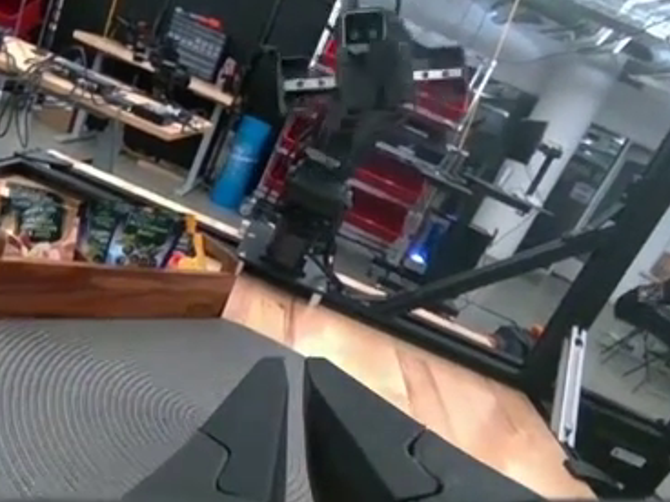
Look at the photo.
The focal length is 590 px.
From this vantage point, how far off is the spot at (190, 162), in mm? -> approx. 4633 mm
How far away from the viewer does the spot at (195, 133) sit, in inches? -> approx. 88.0 in
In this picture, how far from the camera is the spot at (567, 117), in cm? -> approx. 496.8 cm
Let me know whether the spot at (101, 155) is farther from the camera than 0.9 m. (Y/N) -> Y
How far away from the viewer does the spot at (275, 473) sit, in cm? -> approx. 6.4 cm
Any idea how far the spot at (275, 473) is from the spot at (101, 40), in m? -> approx. 5.051 m
